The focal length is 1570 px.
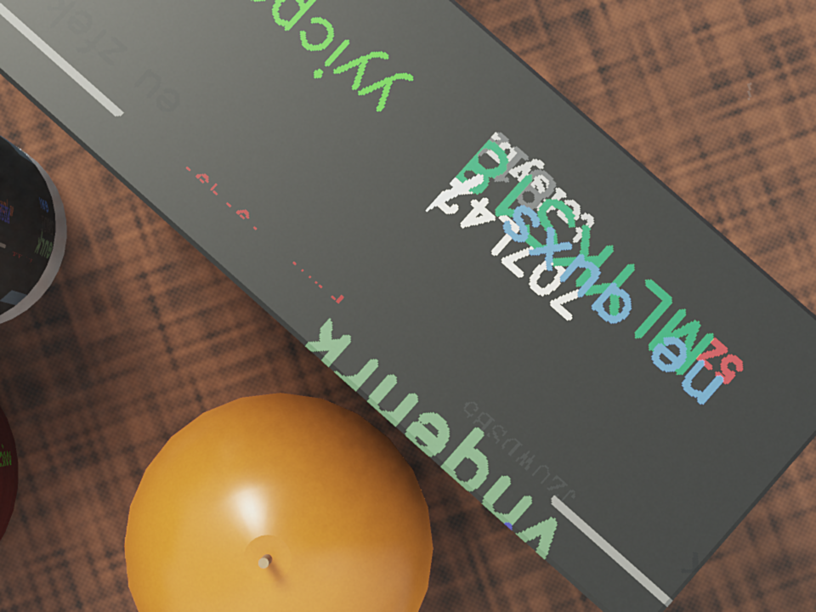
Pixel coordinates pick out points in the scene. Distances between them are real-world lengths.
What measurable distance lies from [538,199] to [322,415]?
0.169 meters

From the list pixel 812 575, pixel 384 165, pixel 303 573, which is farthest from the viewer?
pixel 812 575

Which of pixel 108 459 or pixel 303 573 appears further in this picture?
pixel 108 459

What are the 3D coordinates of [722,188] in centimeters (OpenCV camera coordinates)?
(9.4, -3.5, 46.7)

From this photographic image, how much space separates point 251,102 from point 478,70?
37 millimetres

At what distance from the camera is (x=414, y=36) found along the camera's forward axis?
25.2cm

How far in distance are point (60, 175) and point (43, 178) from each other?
1.5 centimetres

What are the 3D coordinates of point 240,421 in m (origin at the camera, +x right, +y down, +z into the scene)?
(-0.043, 0.030, 0.403)

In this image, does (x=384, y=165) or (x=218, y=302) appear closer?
(x=384, y=165)

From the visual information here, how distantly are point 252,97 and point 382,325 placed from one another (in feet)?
0.139

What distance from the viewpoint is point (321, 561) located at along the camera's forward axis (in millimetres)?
386

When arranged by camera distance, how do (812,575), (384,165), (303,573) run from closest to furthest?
1. (384,165)
2. (303,573)
3. (812,575)

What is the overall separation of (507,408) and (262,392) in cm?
22.3

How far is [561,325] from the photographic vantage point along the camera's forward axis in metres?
0.249

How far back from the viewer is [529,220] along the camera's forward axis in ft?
0.821

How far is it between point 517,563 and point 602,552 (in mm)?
216

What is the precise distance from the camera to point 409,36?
0.252 metres

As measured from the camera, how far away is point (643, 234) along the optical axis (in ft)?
0.820

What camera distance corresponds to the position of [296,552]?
38.5 cm

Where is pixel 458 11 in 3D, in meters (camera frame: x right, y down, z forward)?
(0.008, -0.047, 0.253)

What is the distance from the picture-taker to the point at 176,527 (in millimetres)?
391

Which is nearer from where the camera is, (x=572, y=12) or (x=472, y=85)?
(x=472, y=85)

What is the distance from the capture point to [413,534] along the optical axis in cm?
40.4
